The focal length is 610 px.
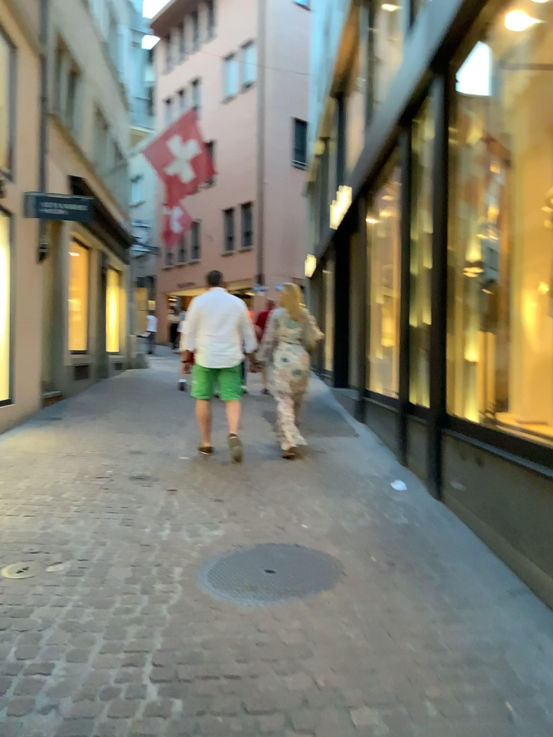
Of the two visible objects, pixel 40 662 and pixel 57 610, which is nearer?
pixel 40 662

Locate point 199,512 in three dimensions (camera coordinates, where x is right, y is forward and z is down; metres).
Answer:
(-0.49, 3.91, 0.97)

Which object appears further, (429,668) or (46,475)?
(46,475)

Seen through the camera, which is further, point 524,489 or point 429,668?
point 524,489

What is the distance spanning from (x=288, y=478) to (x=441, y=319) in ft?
5.29

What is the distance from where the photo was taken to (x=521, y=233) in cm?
389

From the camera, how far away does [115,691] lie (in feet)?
6.89

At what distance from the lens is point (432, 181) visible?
4352 millimetres

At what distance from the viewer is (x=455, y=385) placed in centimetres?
419

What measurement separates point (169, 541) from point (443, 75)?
11.7 feet

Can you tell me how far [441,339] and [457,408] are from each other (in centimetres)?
49

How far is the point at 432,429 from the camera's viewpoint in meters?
4.27

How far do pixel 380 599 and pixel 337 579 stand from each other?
28 centimetres

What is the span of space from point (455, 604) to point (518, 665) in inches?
17.9

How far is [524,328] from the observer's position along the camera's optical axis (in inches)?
170

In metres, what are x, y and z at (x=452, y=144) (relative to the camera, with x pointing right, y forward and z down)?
(1.24, 4.29, -1.52)

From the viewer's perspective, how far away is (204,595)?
278 centimetres

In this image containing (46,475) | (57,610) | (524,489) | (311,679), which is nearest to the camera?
(311,679)

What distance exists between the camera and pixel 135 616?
8.57ft

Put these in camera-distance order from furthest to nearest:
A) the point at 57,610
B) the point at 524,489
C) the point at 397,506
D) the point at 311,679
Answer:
the point at 397,506 → the point at 524,489 → the point at 57,610 → the point at 311,679

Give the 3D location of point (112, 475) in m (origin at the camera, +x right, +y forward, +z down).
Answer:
(-1.25, 4.69, 0.88)

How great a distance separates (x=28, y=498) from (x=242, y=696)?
8.45 ft

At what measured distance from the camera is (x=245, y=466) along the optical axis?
195 inches
